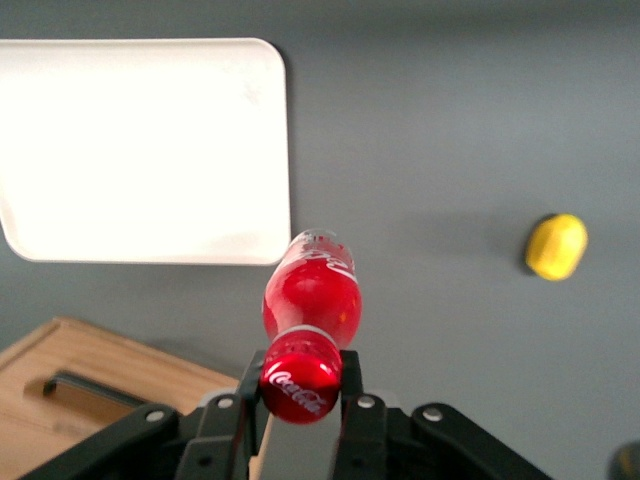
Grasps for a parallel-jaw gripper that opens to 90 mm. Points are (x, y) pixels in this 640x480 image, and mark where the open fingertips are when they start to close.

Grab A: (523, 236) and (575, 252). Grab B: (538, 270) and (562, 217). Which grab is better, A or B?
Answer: A

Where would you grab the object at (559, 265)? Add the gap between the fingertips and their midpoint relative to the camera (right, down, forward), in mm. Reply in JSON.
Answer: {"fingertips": [[531, 274], [571, 210]], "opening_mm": 90, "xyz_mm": [280, 4, 475]}

